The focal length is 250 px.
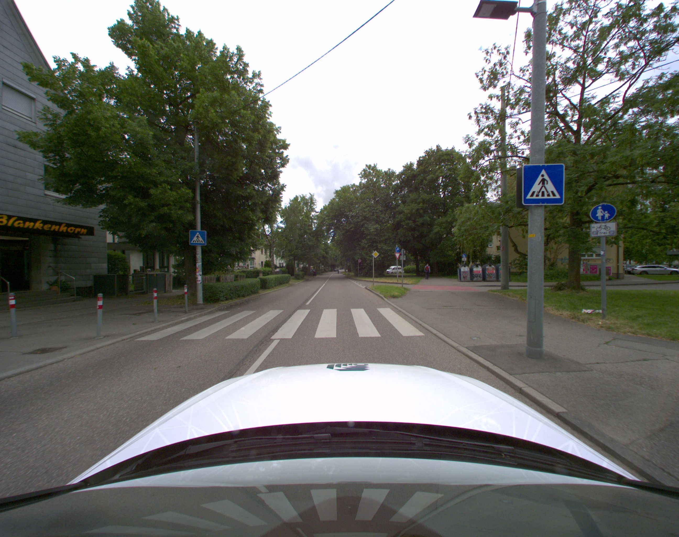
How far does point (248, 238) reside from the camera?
650 inches

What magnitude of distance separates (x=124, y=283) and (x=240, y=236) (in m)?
6.24

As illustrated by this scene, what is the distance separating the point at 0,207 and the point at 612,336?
19.0 metres

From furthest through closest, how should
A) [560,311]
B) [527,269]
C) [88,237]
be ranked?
[527,269]
[88,237]
[560,311]

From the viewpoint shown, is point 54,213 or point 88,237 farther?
point 88,237

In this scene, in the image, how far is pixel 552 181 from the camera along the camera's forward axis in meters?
3.80

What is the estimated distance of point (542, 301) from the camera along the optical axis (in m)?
8.96

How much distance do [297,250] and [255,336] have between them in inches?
1274

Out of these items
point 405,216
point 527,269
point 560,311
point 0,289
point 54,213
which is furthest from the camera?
point 405,216

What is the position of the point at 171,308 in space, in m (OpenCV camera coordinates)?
(-6.52, 1.55, 9.62)

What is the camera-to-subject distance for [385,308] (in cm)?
961

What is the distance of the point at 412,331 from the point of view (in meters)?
6.32

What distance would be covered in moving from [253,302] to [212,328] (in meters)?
5.27

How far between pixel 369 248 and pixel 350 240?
447 inches

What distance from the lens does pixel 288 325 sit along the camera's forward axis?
23.3 ft

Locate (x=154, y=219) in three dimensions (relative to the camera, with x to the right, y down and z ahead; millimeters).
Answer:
(-6561, -1621, 8794)

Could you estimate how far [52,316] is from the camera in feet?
26.0

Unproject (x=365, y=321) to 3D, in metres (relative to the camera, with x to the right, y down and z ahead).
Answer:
(0.63, 1.57, 7.41)

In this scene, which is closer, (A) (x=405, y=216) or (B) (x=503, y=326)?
(B) (x=503, y=326)

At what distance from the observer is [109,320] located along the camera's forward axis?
750cm

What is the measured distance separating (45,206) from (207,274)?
1104 centimetres

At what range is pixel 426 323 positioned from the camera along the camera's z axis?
22.4 feet
